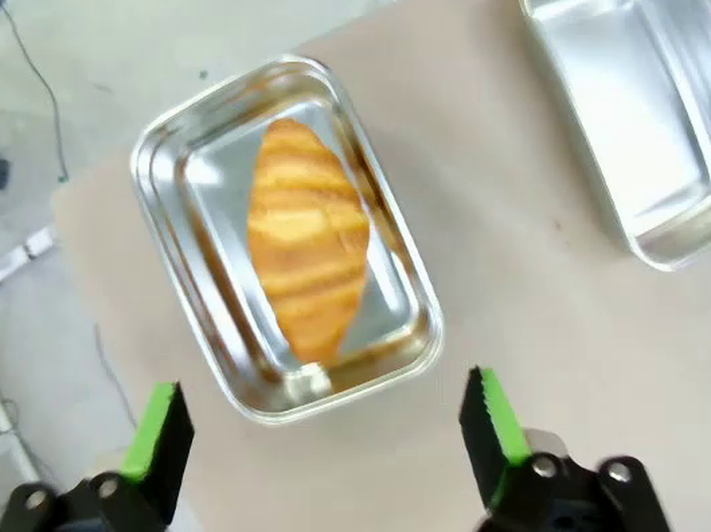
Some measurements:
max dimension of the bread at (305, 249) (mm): 124
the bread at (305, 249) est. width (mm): 67
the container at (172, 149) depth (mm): 284
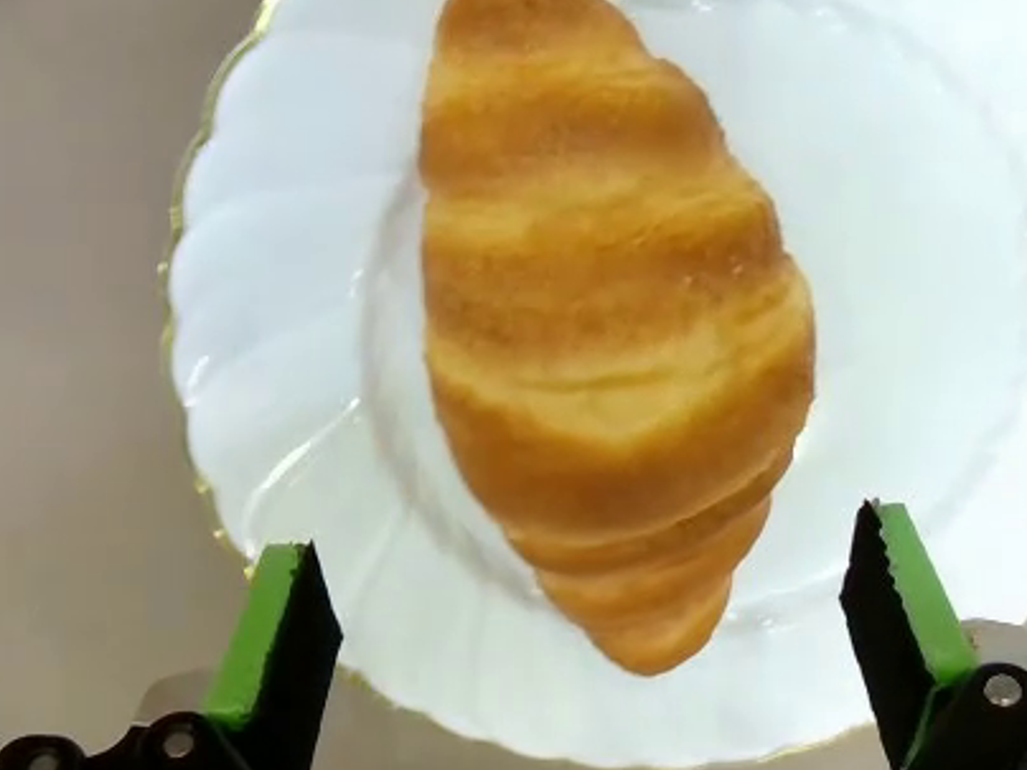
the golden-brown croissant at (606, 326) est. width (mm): 67
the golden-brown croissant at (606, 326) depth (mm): 139
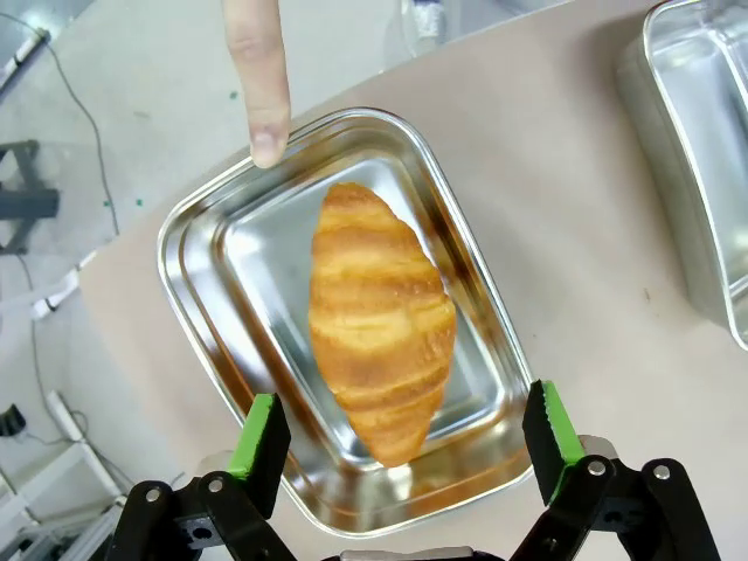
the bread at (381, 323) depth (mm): 179
